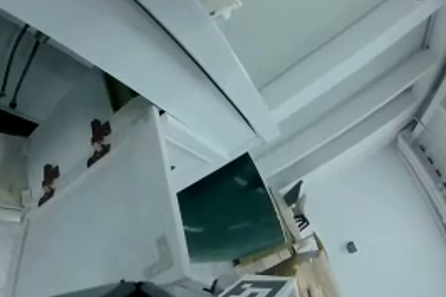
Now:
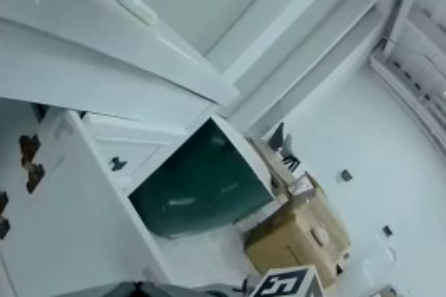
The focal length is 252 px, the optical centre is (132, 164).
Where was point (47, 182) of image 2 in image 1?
[105, 164]
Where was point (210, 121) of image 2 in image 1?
[246, 155]
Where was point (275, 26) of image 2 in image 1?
[317, 85]
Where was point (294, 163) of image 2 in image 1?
[303, 223]
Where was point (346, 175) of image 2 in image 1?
[351, 247]
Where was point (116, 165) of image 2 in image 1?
[170, 166]
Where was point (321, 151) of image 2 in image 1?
[332, 217]
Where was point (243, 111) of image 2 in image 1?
[271, 157]
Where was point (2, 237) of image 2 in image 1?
[40, 205]
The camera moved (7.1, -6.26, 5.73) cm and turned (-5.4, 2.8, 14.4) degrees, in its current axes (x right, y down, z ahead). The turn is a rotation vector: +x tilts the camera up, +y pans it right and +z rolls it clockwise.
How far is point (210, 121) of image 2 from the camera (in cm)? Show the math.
In image 1: (246, 155)
Lens distortion: too large to triangulate
Estimated depth ≈ 73.8 cm
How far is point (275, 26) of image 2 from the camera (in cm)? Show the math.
In image 1: (317, 85)
Lens distortion: too large to triangulate
Estimated depth ≈ 122.6 cm
